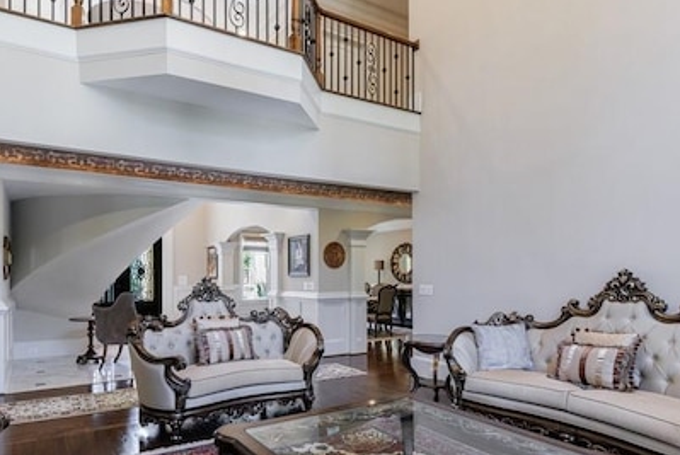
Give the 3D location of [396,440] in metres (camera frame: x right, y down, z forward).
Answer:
(0.29, 1.11, 2.42)

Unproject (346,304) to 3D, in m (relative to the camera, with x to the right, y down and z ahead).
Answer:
(0.10, 1.30, 8.01)

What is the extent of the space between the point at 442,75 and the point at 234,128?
8.38 feet

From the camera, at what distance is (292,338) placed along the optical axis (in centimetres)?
469

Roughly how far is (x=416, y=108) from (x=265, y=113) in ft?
6.88

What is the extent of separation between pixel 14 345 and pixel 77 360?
3.44ft

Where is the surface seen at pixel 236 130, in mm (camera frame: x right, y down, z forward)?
(-1021, -923, 4767)

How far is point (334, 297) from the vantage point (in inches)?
310

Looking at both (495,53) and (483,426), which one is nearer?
(483,426)

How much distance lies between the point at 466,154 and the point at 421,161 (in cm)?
61

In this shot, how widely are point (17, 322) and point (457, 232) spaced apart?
6.54 m

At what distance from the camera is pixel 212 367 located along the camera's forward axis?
3979mm

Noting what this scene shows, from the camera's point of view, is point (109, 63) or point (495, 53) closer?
point (109, 63)

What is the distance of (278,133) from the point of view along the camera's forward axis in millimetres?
5000

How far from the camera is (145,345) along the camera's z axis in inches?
153

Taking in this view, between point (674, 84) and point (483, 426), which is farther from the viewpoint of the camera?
point (674, 84)

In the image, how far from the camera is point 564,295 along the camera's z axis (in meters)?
4.50

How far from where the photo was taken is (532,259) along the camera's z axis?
4.79 metres

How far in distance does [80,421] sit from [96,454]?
2.91ft

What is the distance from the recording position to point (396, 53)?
6169 mm

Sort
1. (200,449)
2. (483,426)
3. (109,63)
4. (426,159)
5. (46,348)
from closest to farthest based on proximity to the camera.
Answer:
(483,426), (200,449), (109,63), (426,159), (46,348)

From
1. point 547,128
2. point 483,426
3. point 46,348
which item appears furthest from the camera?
point 46,348

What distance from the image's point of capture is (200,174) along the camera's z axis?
473cm
